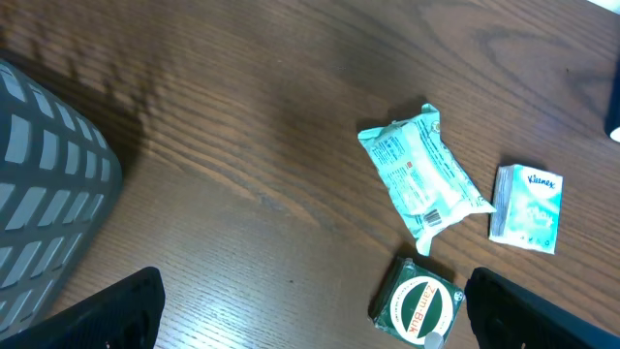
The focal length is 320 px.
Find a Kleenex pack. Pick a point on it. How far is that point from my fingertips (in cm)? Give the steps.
Where the fingertips would meet: at (309, 286), depth ≈ 9.5 cm
Kleenex pack: at (528, 187), depth ≈ 28.7 cm
Forward = object depth − fingertip depth = 28.7 − 9.5 = 19.2 cm
Right of the fingertips ≈ 20.0 cm
Down from the fingertips ≈ -2.2 cm
Distance = √(forward² + right² + down²) = √(19.2² + 20.0² + (-2.2)²) = 27.8 cm
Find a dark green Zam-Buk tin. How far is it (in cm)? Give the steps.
Location: (414, 309)
Edge pixels: (382, 287), (452, 324)
Apparent size = √((452 − 382)² + (324 − 287)²) = 79 px
Actual size ≈ 6.5 cm
Depth = focal length × actual size ÷ apparent size = 320 × 6.5 ÷ 79 = 26.3 cm
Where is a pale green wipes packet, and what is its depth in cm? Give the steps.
Location: (436, 197)
Edge pixels: (399, 121), (453, 223)
Apparent size = √((453 − 399)² + (223 − 121)²) = 115 px
Actual size ≈ 10.0 cm
Depth = focal length × actual size ÷ apparent size = 320 × 10.0 ÷ 115 = 27.8 cm
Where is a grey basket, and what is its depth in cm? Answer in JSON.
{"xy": [61, 178], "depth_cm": 17.9}
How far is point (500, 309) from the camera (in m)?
0.076
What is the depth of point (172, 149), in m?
0.291
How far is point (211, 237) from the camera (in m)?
0.283
